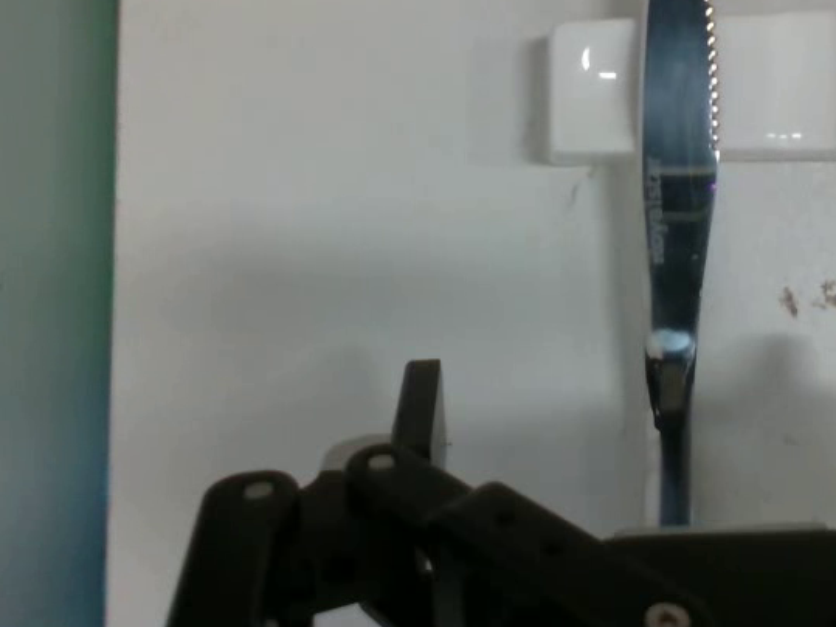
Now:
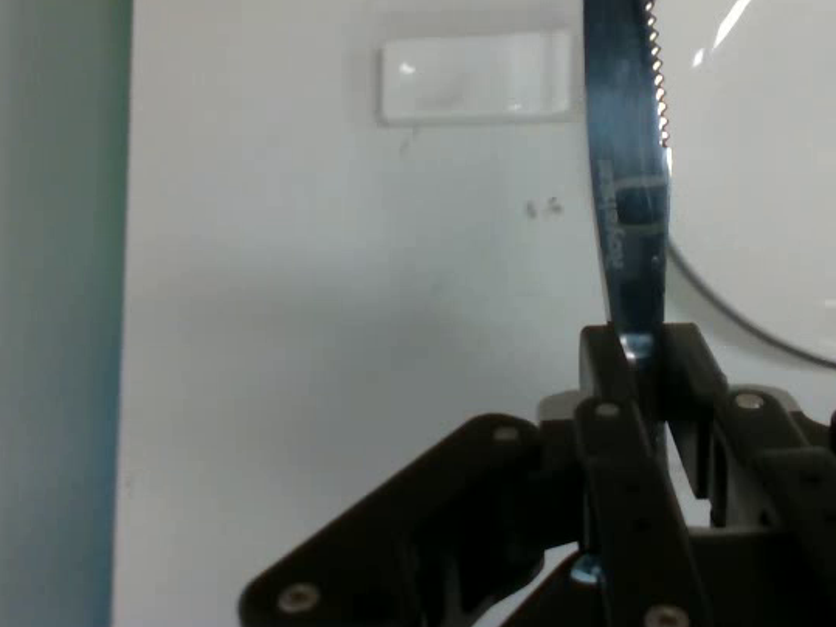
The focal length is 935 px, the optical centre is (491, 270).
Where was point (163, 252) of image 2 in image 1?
[179, 354]
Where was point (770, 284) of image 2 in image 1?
out of view
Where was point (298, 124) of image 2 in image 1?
[398, 159]
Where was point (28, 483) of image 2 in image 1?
out of view
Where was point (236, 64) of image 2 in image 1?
[299, 63]
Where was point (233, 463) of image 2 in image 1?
out of view
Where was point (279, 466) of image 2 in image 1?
out of view
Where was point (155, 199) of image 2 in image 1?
[168, 271]
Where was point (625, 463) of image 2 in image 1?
on the gripper
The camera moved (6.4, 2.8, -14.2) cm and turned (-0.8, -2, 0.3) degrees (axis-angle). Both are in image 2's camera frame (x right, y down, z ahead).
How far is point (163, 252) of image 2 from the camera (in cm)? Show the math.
In image 1: (179, 354)
Lens distortion: small
Without the rotation = (179, 354) rotated by (0.8, 2, -0.3) degrees = (216, 342)
Parallax in y = 342 - 252 = 90 px
Pixels from centre = 342 - 270 = 72 px
Depth = (focal length * move down - pixels from centre * move ahead) / parallax = (935 * 2.8 - 72 * (-14.2)) / 90 = (2618 - (-1022.4)) / 90 = 3640.4 / 90 = 40.4 cm
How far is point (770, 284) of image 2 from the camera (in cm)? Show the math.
In image 1: out of view, so can't triangulate
Estimated depth: about 33.8 cm
